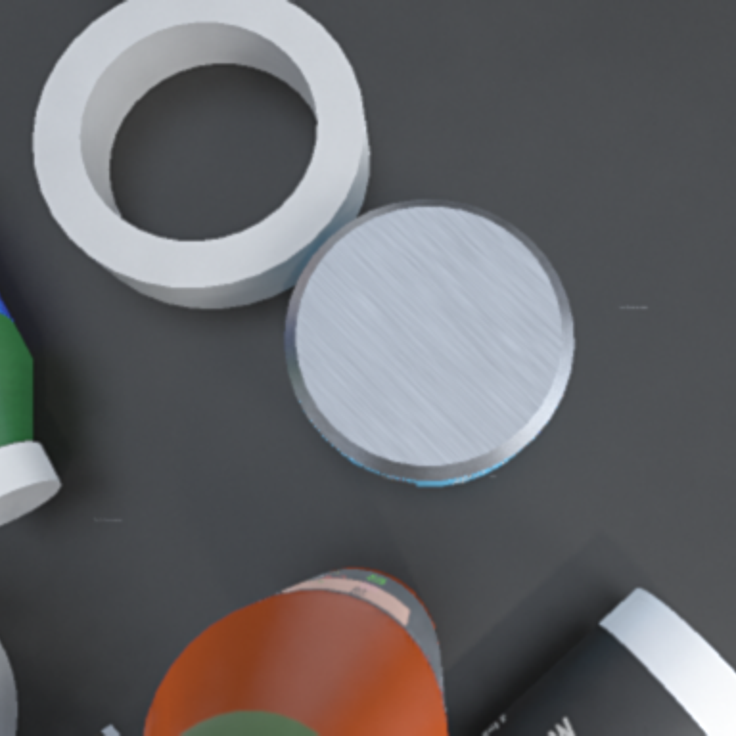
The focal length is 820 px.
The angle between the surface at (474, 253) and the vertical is 90°.
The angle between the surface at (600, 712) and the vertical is 54°.
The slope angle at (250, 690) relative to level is 68°.
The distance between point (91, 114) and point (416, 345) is 135 mm.
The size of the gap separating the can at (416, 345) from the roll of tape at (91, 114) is 6 mm.
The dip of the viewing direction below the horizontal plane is 78°.
